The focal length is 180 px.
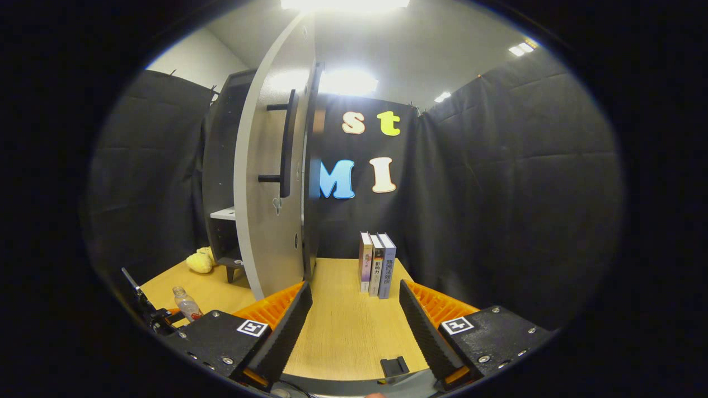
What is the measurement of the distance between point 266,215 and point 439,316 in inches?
9.10

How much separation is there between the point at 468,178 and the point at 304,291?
3.069 feet

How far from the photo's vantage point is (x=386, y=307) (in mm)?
517

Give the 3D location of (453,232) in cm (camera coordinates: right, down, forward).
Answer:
(54.9, 20.4, 86.1)

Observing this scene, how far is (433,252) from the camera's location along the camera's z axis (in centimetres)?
97.6

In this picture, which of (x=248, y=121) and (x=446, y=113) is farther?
(x=446, y=113)

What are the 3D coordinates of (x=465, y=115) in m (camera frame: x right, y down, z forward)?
(0.633, -0.546, 0.758)

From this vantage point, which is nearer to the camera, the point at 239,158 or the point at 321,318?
the point at 239,158

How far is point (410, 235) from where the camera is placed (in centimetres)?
115.7

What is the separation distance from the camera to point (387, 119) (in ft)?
4.310

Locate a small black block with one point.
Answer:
(395, 366)

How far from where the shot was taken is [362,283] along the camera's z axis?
624 millimetres

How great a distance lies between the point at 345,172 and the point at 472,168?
814 millimetres

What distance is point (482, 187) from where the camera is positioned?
675mm

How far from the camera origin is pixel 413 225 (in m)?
1.144

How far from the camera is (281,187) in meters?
0.186

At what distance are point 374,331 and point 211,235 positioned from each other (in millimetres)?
685

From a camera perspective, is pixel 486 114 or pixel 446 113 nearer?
pixel 486 114
